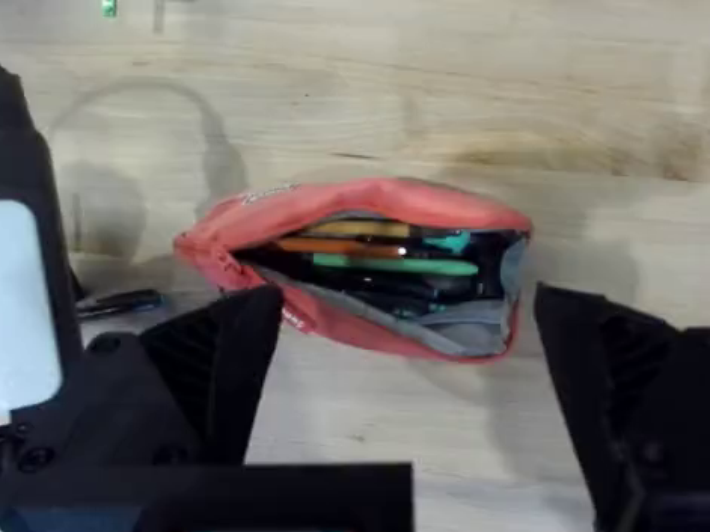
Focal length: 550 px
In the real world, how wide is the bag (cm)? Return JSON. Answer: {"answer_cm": 9.6}
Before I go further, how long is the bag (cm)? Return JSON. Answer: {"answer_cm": 20.9}
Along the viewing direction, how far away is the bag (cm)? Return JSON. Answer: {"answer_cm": 33.4}
